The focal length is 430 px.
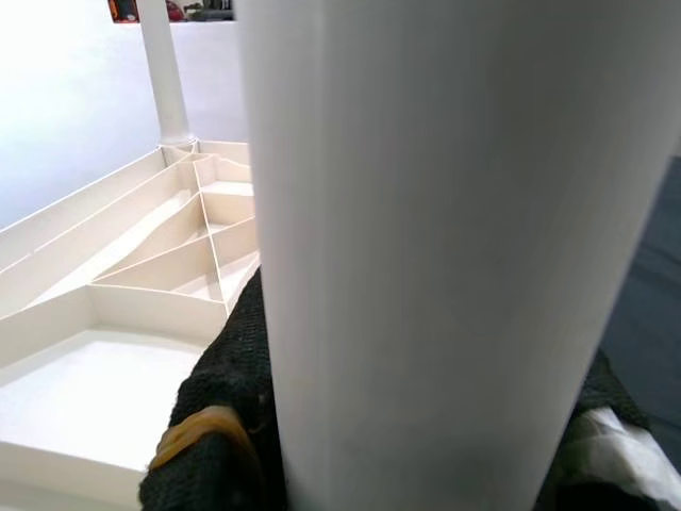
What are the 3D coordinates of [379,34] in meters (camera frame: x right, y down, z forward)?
(0.003, -0.021, 0.041)

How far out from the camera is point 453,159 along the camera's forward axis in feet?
0.146

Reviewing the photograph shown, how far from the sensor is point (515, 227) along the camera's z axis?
46mm

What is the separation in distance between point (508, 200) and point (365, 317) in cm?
2.2

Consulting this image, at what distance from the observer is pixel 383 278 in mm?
51

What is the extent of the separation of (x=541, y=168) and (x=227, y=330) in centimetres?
5.4

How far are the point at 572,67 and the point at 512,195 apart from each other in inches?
0.51

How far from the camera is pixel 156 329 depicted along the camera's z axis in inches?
10.41

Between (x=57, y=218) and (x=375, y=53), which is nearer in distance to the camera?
(x=375, y=53)

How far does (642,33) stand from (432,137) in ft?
0.067

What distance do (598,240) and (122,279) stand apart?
0.282 metres

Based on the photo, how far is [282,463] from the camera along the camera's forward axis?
0.202 ft

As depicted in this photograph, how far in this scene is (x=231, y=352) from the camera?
6.5 centimetres

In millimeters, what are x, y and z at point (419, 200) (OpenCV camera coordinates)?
(8, -5, 46)

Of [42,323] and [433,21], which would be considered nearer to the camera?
[433,21]

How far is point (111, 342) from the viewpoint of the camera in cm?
26.0

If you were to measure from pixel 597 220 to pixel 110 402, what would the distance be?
0.800 feet

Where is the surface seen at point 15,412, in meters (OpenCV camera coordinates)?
(-0.167, 0.082, 0.216)

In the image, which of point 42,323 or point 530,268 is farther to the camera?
point 42,323

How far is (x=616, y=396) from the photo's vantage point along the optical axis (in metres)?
0.063

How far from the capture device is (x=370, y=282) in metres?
0.052
